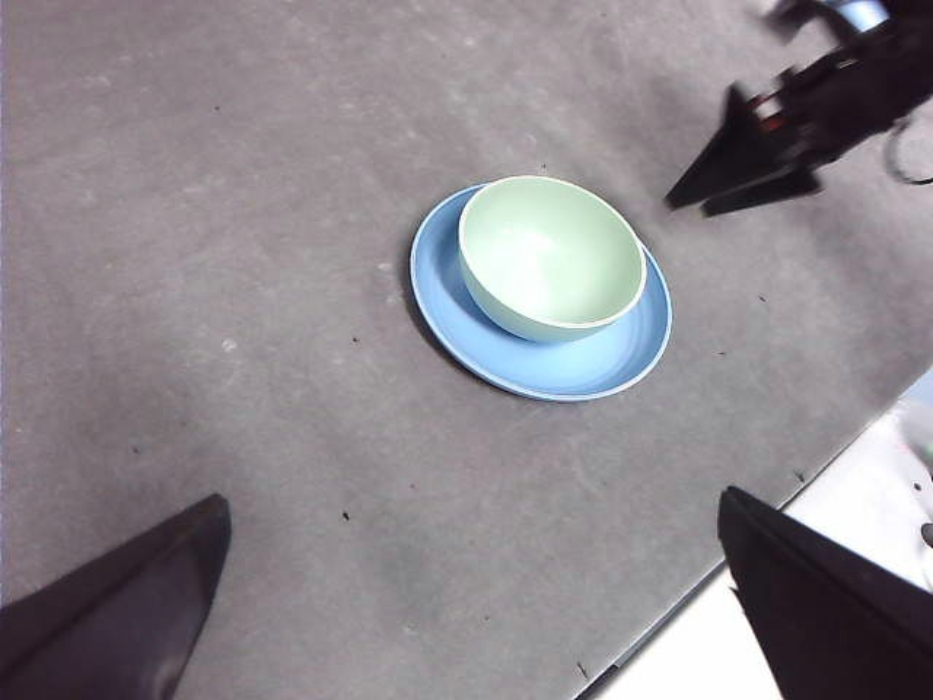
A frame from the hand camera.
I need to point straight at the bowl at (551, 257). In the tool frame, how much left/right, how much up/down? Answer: Move 5.8 cm right and 4.3 cm down.
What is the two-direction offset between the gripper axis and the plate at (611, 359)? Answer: Go 9.7 cm right and 10.4 cm down.
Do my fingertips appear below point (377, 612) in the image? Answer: No.
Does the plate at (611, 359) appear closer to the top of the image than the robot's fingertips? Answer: Yes.
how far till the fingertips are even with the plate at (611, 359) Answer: I'd say 34.5 cm.
